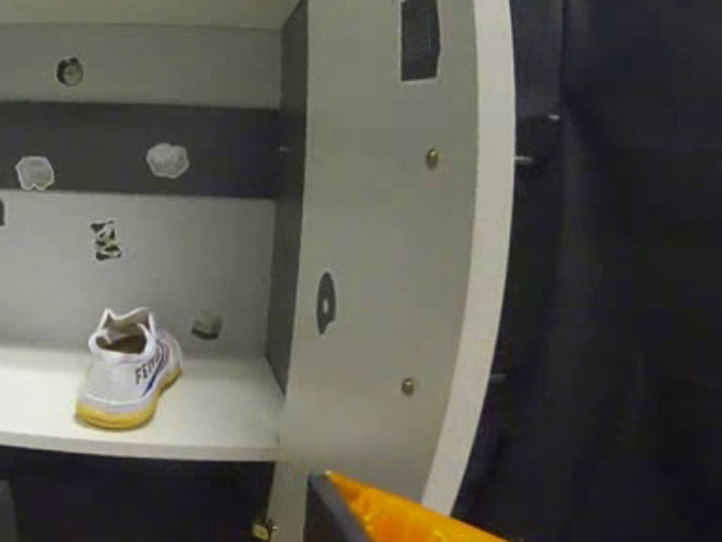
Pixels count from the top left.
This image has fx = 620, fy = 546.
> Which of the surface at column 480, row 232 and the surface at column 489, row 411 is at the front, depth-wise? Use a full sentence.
Out of the surface at column 480, row 232 and the surface at column 489, row 411, closest to the camera is the surface at column 480, row 232.
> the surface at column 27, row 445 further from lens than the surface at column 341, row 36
Yes
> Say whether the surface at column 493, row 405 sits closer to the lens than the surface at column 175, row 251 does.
No
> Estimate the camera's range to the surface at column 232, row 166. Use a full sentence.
The surface at column 232, row 166 is at a depth of 69.7 centimeters.
